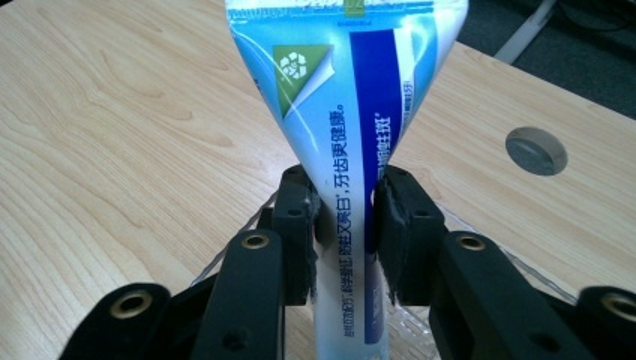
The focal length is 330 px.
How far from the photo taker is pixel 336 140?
76 mm

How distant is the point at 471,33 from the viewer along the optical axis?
1.312 m

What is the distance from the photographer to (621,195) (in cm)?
25.2

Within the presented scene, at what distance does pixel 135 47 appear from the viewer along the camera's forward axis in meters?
0.336

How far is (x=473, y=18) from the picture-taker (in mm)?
1360

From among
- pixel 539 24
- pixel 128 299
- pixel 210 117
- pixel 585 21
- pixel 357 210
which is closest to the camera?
pixel 128 299

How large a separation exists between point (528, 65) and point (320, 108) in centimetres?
148.0

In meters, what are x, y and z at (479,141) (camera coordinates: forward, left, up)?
(0.277, -0.138, 0.032)

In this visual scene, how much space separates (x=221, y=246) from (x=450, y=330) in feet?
0.639

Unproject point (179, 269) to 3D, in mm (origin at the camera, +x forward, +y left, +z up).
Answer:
(225, 96, -62)

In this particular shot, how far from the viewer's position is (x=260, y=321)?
0.166 feet

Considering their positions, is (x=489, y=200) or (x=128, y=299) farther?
(x=489, y=200)

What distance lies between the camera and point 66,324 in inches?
8.19

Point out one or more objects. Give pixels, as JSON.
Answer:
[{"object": "toothpaste tube", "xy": [353, 143]}]

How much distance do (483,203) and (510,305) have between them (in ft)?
0.722

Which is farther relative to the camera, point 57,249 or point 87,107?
point 87,107

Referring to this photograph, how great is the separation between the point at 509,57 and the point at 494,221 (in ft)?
4.058

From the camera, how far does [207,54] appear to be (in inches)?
13.03
